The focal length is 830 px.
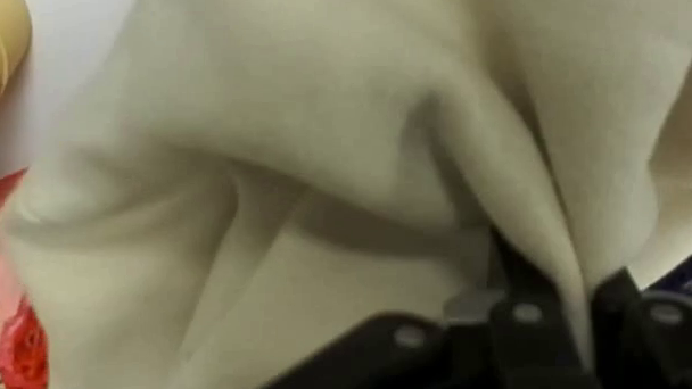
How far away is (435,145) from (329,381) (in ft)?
0.184

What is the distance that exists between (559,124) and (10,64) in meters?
0.427

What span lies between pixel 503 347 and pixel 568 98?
1.82 inches

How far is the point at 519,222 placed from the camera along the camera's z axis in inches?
5.61

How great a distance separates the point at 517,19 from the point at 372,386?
69 mm

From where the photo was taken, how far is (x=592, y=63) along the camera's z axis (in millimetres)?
135

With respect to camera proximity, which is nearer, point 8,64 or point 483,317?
point 483,317

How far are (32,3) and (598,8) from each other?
443 millimetres

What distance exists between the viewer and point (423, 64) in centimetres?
14.7

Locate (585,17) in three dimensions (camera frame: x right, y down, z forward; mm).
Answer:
(39, -29, 134)

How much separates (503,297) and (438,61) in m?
0.043

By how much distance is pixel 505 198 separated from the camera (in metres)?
0.143

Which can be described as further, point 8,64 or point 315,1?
point 8,64

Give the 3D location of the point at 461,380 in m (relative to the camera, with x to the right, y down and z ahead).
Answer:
(0.017, 0.027, 0.120)

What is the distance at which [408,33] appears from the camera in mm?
147

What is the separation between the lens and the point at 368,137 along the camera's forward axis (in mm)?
153

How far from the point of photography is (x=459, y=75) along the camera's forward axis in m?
0.145

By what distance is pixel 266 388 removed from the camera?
109 mm

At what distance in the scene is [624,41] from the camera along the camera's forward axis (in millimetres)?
132

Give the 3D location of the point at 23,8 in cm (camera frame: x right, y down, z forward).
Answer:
(-18.8, -10.9, 50.0)

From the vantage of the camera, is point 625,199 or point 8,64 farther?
point 8,64
